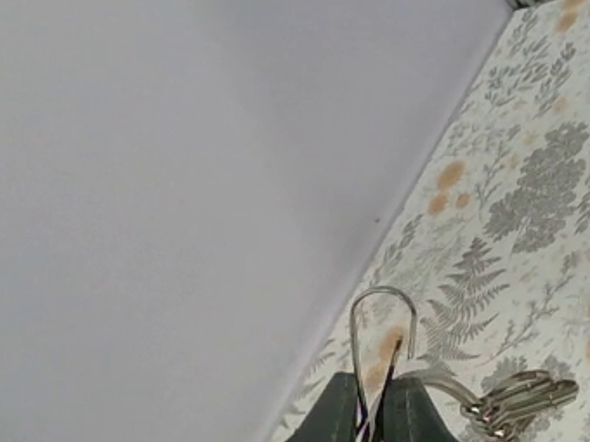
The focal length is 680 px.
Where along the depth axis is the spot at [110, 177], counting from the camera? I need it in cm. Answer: Approx. 68.8 cm
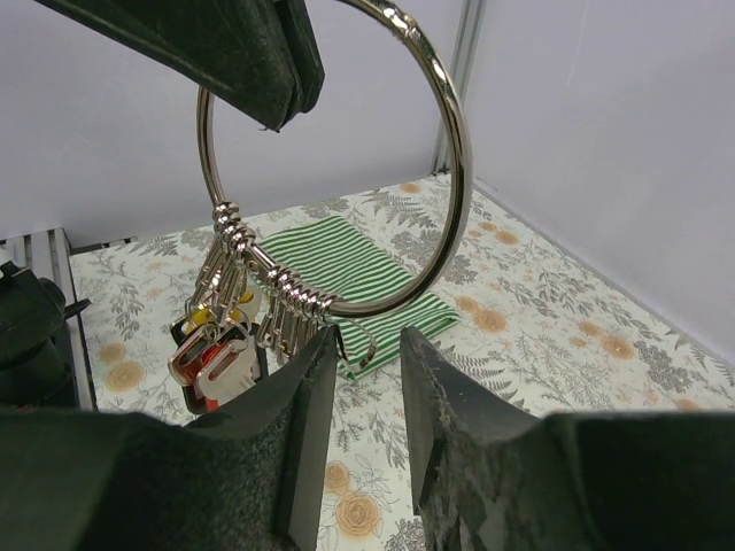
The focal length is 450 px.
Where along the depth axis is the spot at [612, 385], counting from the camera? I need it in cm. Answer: Approx. 54.3 cm
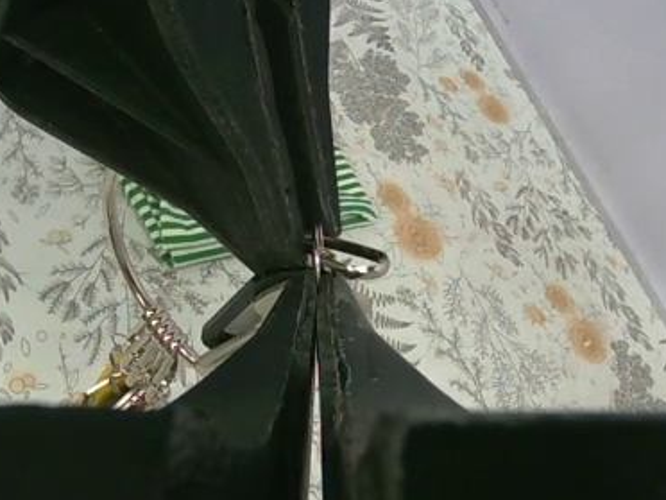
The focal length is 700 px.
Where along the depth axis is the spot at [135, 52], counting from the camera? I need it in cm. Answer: Approx. 13.1 cm
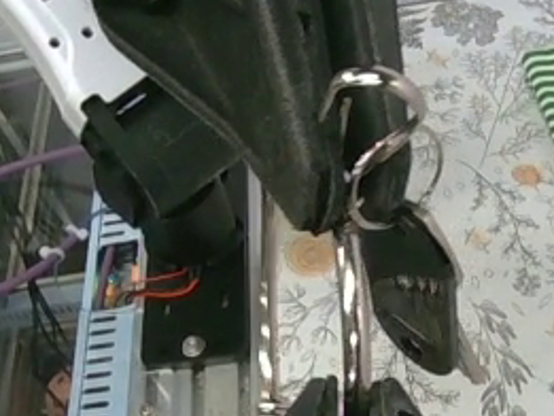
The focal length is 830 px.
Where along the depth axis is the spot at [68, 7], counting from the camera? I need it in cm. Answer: Approx. 47.4 cm
